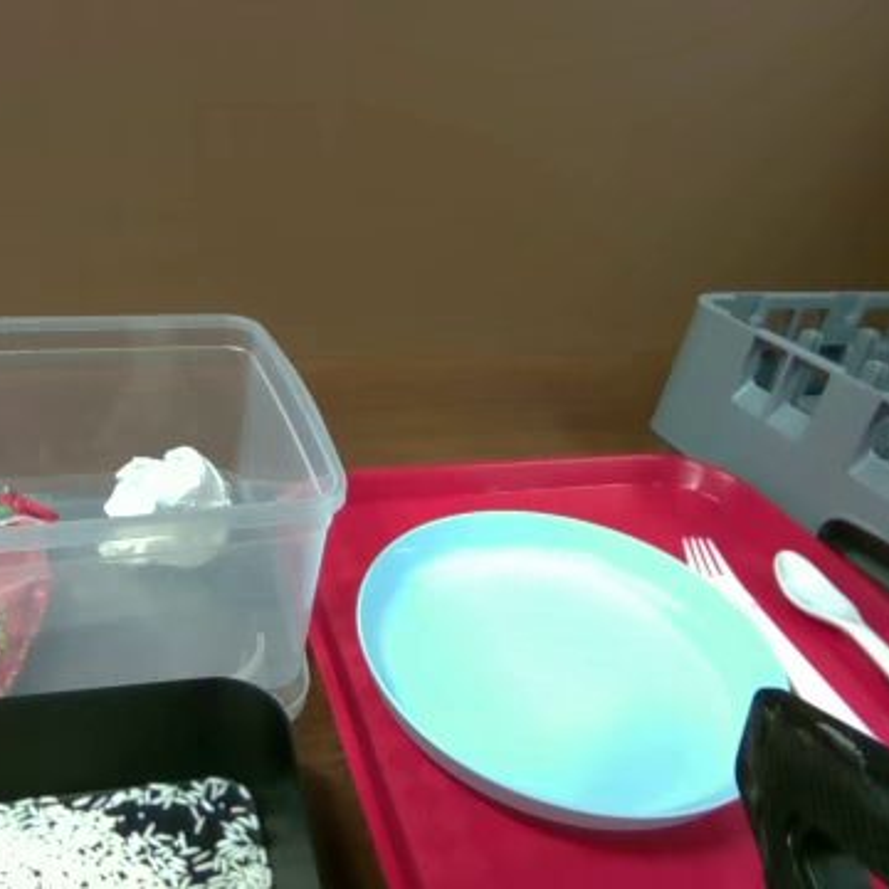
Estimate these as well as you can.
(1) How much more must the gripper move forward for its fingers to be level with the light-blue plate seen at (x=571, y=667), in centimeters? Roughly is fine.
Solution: 20 cm
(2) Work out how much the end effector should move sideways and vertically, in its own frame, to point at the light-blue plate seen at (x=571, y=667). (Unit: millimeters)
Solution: 95 mm right, then 171 mm down
